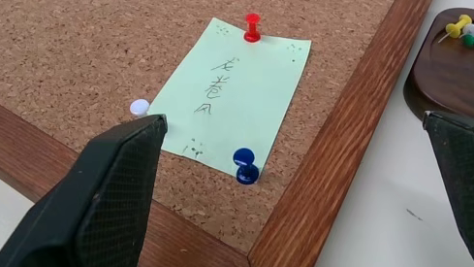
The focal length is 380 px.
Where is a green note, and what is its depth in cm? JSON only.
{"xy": [225, 100], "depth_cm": 15.2}
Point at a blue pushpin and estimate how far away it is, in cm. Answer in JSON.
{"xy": [248, 173], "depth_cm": 12.6}
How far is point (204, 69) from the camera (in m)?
0.16
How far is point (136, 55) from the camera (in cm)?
16.8
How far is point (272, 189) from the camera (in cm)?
12.6
